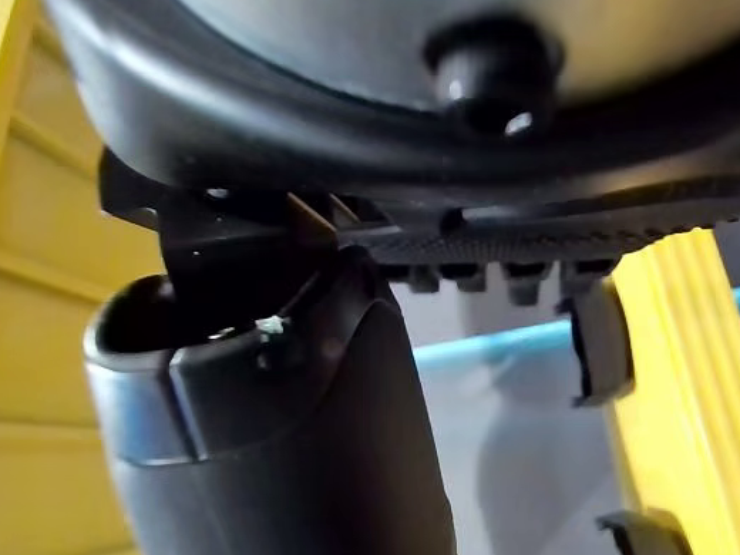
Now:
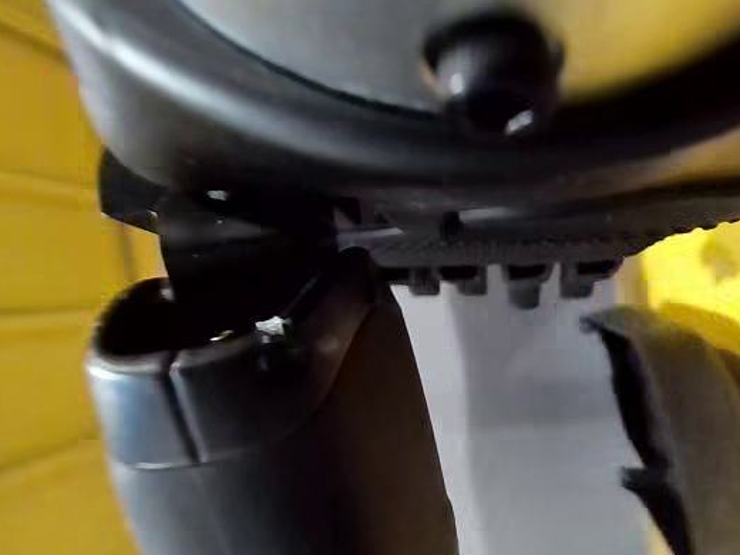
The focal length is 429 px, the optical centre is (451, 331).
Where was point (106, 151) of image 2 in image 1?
on the gripper
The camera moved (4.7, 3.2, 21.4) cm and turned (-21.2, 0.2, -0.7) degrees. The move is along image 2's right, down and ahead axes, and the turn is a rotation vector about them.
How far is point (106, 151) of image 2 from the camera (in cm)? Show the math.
Same point in image 1: it moves with the camera, so can't triangulate
Estimated depth ≈ 7.7 cm
